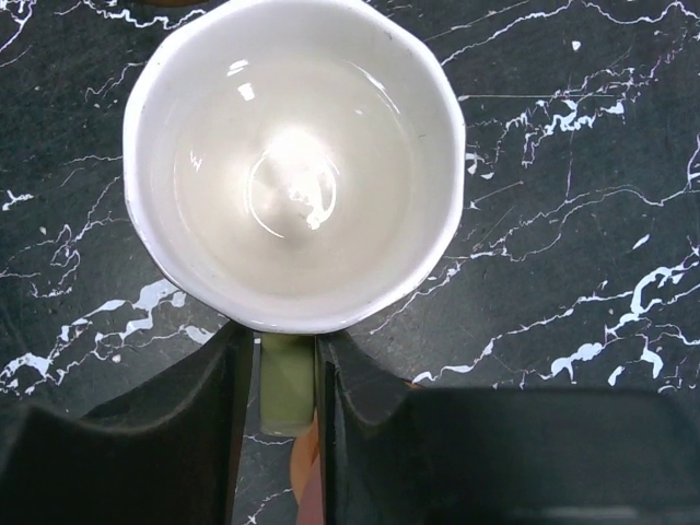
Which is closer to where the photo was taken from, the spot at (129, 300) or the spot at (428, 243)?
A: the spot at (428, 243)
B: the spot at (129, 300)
A

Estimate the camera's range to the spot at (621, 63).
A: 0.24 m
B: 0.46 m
A

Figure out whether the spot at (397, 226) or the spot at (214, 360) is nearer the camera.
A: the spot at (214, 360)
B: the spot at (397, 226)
A

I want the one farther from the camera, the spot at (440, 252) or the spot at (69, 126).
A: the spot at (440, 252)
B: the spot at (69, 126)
B

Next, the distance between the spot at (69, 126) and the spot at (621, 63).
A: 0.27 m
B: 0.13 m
A

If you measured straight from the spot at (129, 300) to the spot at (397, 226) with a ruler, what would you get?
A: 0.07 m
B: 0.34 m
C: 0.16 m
C

